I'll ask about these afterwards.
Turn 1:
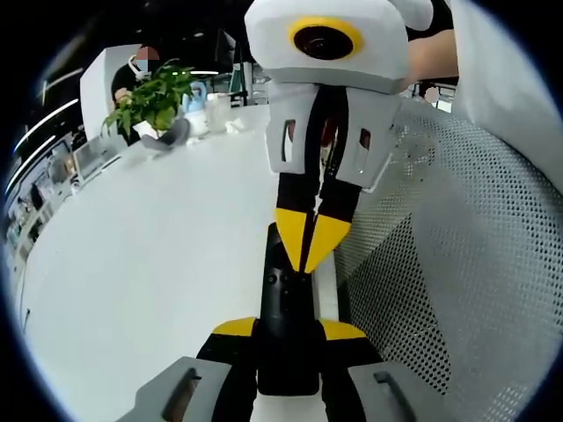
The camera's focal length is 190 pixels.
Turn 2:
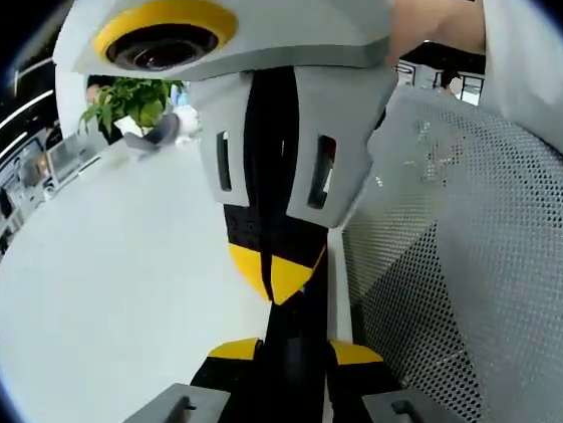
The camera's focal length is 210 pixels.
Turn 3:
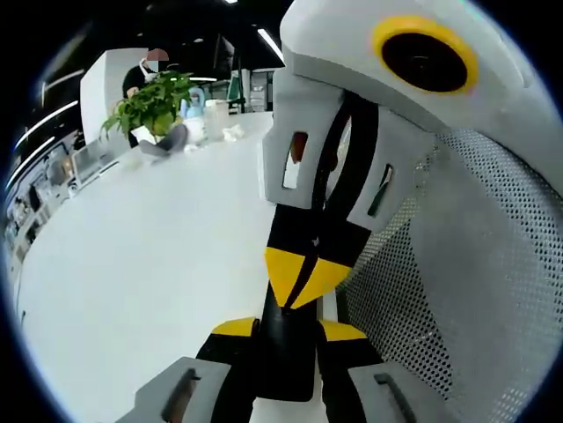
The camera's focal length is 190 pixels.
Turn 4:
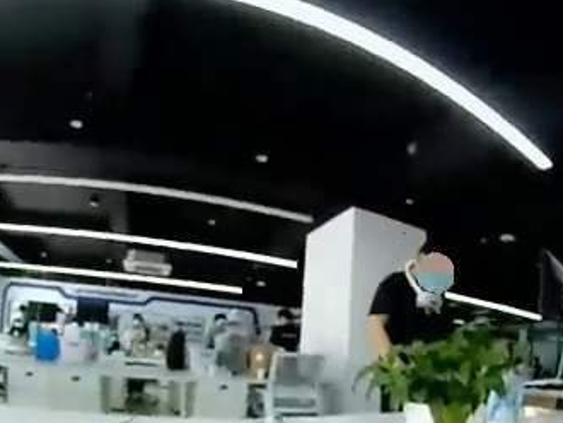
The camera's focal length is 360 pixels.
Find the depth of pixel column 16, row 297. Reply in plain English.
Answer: Maybe 384.8 cm.
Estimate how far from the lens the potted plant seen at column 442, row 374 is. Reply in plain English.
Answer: Close to 64.4 cm.
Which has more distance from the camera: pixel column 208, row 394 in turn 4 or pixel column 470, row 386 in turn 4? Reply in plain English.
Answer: It's pixel column 208, row 394 in turn 4.
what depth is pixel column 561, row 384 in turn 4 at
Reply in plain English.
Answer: Approximately 114.5 cm.
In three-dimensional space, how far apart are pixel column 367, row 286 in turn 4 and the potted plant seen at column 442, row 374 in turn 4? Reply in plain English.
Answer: Looks like 269.0 cm.
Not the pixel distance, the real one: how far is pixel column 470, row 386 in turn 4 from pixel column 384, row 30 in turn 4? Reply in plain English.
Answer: Looks like 163.5 cm.
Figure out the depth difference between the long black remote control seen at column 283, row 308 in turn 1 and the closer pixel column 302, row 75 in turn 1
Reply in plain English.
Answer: Around 3.5 cm deeper.
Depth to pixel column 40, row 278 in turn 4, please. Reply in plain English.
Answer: It's 422.1 cm away.
